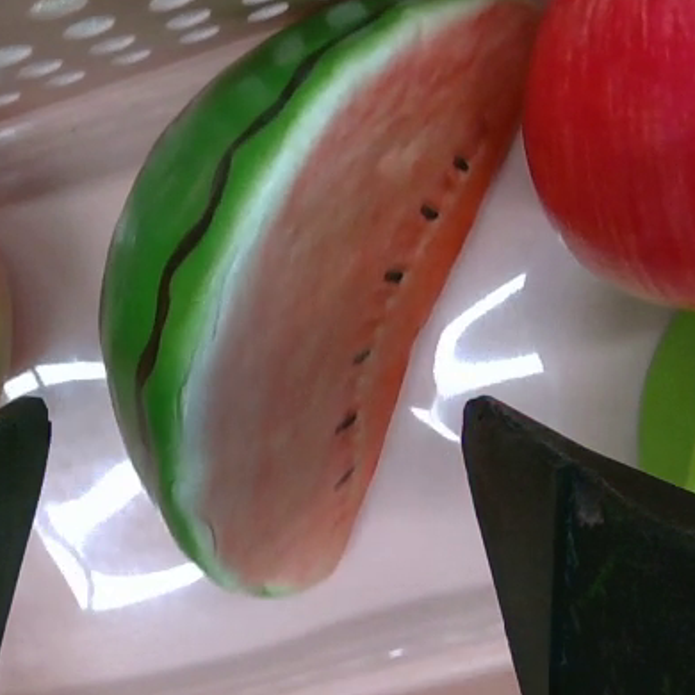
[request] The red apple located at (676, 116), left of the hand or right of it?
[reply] The red apple located at (676, 116)? right.
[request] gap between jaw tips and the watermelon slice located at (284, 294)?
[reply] 3.3 cm in a straight line.
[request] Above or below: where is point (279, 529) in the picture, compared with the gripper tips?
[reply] In the picture, point (279, 529) is below the gripper tips.
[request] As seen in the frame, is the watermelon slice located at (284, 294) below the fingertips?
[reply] No.
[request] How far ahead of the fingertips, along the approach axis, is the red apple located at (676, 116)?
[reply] 0.6 cm forward.
